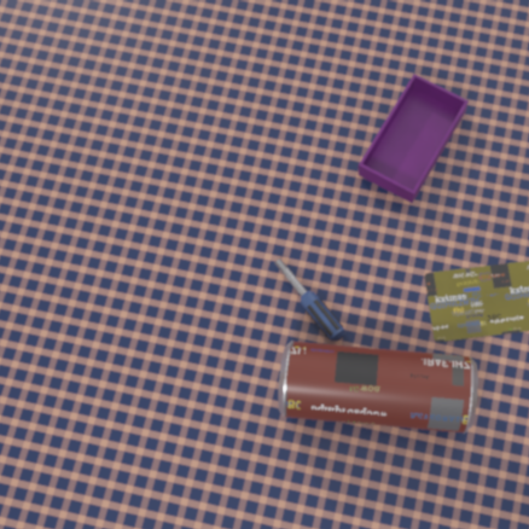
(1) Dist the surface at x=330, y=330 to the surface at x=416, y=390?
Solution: Approximately 8.7cm
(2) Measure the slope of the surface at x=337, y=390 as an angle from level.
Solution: Approximately 20°
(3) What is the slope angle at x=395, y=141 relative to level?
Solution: Approximately 0°
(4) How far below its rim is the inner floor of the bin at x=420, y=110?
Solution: Approximately 1.7cm
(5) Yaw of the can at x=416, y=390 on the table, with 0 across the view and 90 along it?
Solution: Approximately 7°
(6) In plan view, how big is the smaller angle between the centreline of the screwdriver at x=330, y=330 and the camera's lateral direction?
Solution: Approximately 53°
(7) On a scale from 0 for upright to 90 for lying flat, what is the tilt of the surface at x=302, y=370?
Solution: Approximately 84°
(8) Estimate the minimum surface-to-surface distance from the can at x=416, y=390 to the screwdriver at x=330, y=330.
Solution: Approximately 1.2cm
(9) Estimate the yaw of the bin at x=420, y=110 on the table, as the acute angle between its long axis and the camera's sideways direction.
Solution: Approximately 59°
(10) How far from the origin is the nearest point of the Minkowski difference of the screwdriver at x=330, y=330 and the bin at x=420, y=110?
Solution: Approximately 9.3cm
